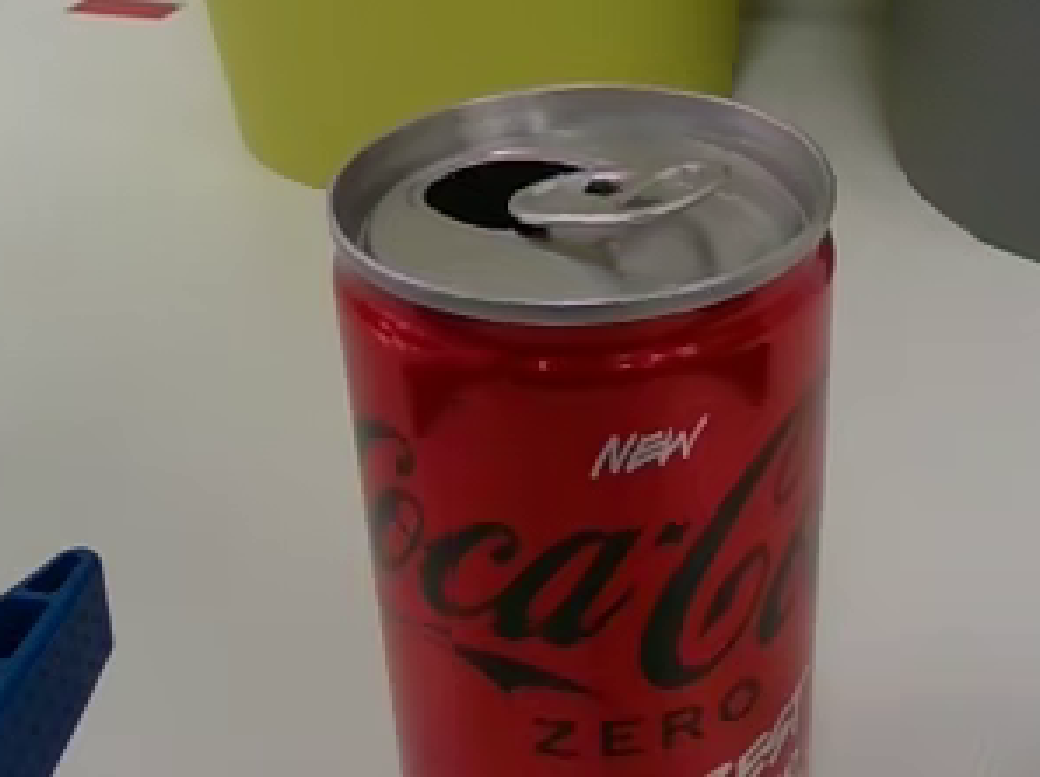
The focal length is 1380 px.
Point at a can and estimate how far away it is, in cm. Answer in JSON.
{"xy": [586, 404], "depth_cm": 12.2}
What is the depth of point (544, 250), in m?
0.132
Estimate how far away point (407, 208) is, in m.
0.140
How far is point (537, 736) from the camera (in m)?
0.141
